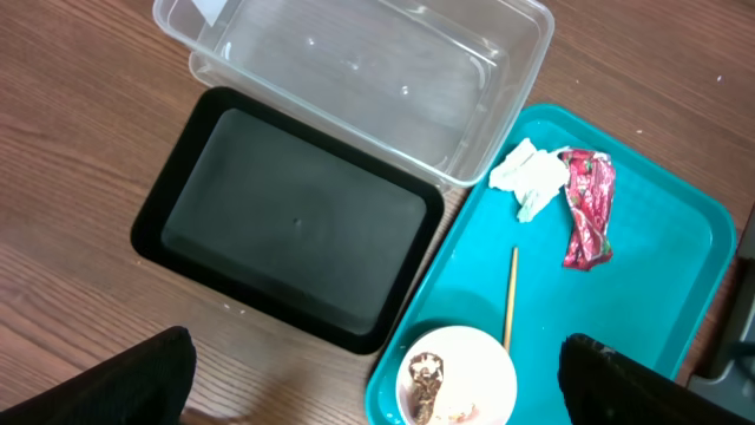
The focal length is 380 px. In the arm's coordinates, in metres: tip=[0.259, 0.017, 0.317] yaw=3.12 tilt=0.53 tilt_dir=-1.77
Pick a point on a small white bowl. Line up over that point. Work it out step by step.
Small white bowl: at (478, 366)
Going straight down, the gripper lands at: (345, 265)
Offset right in the picture ≈ 0.140 m
Offset up in the picture ≈ -0.103 m
Picture right, in the arm's axes = (cos(yaw), sin(yaw)) = (cos(3.12), sin(3.12)) = (-1.000, 0.022)
Picture up, in the arm's axes = (-sin(yaw), cos(yaw)) = (-0.022, -1.000)
Move = offset right * picture right + offset up * picture up = 0.140 * (-1.000, 0.022) + (-0.103) * (-0.022, -1.000) = (-0.138, 0.106) m
New position = tip + move = (0.259, 0.017) + (-0.138, 0.106) = (0.121, 0.123) m
Distance to move = sqrt((-0.138)^2 + 0.106^2) = 0.174 m
Lined up before moving (within 0.02 m)? 0.174 >= 0.02, so no
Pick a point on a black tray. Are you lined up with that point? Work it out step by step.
Black tray: at (284, 218)
Going straight down, the gripper lands at: (345, 265)
Offset right in the picture ≈ -0.065 m
Offset up in the picture ≈ 0.050 m
Picture right, in the arm's axes = (cos(yaw), sin(yaw)) = (cos(3.12), sin(3.12)) = (-1.000, 0.022)
Picture up, in the arm's axes = (-sin(yaw), cos(yaw)) = (-0.022, -1.000)
Move = offset right * picture right + offset up * picture up = -0.065 * (-1.000, 0.022) + 0.050 * (-0.022, -1.000) = (0.064, -0.051) m
New position = tip + move = (0.259, 0.017) + (0.064, -0.051) = (0.323, -0.034) m
Distance to move = sqrt(0.064^2 + (-0.051)^2) = 0.082 m
Lined up (within 0.02 m)? 0.082 >= 0.02, so no
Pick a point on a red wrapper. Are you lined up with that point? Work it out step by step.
Red wrapper: at (591, 184)
Going straight down, the gripper lands at: (345, 265)
Offset right in the picture ≈ 0.269 m
Offset up in the picture ≈ 0.091 m
Picture right, in the arm's axes = (cos(yaw), sin(yaw)) = (cos(3.12), sin(3.12)) = (-1.000, 0.022)
Picture up, in the arm's axes = (-sin(yaw), cos(yaw)) = (-0.022, -1.000)
Move = offset right * picture right + offset up * picture up = 0.269 * (-1.000, 0.022) + 0.091 * (-0.022, -1.000) = (-0.271, -0.085) m
New position = tip + move = (0.259, 0.017) + (-0.271, -0.085) = (-0.012, -0.068) m
Distance to move = sqrt((-0.271)^2 + (-0.085)^2) = 0.284 m
Lined up (within 0.02 m)? 0.284 >= 0.02, so no
